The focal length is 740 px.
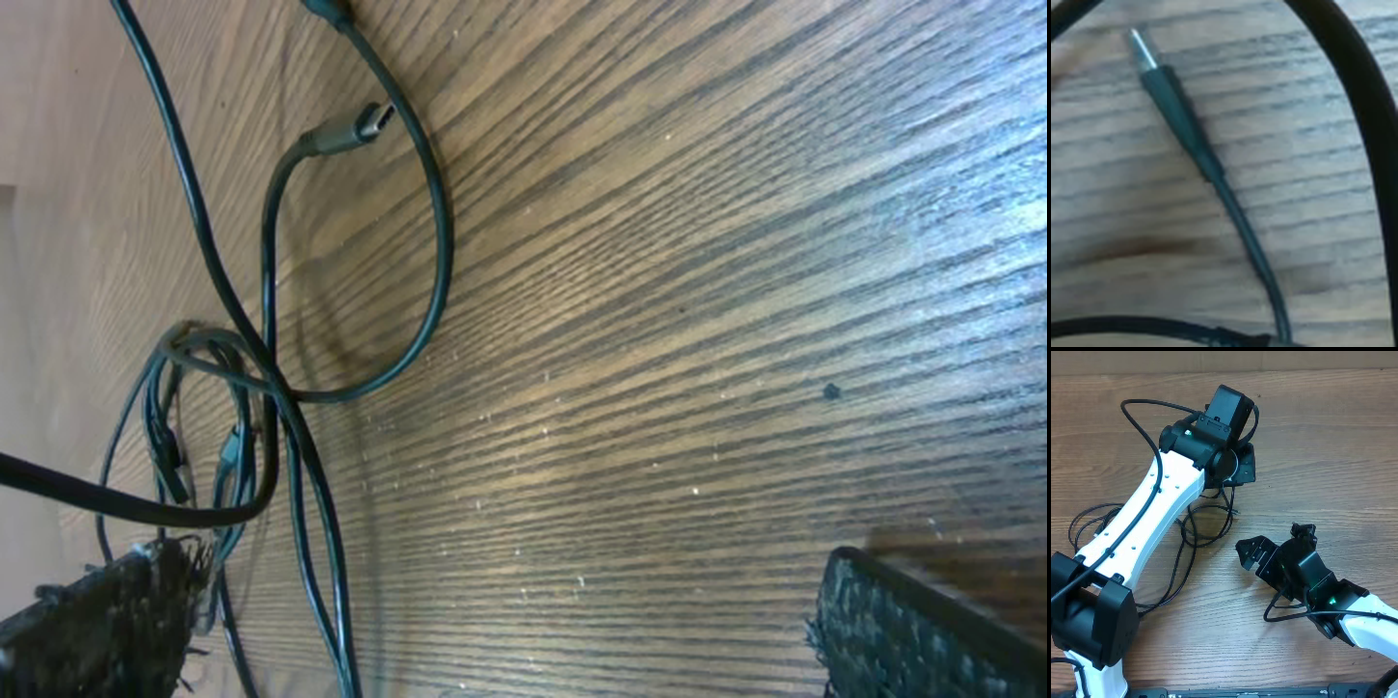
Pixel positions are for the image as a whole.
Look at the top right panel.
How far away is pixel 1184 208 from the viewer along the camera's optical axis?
0.246 m

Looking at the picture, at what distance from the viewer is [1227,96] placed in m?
0.244

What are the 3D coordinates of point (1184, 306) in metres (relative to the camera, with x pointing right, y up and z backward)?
(-0.011, -0.043, -0.248)

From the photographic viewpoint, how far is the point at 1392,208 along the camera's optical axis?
0.291ft

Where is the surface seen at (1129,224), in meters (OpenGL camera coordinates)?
(-0.027, -0.016, -0.247)

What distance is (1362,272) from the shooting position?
0.246 meters

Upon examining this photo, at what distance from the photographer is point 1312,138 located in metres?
0.244

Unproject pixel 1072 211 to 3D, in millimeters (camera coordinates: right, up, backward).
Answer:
(-44, -12, -247)

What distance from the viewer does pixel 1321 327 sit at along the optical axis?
0.247m

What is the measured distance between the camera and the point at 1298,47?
0.242 metres

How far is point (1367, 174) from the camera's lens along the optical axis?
0.798 feet

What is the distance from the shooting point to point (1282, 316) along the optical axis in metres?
0.245
